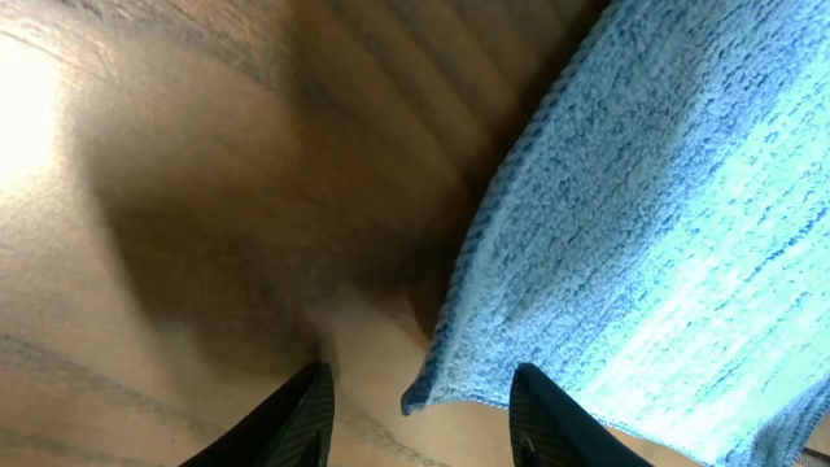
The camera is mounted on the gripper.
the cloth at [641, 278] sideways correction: 65 millimeters to the right
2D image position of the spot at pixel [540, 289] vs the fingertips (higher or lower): higher
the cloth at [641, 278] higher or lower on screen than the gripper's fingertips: higher
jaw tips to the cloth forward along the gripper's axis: 32 millimeters
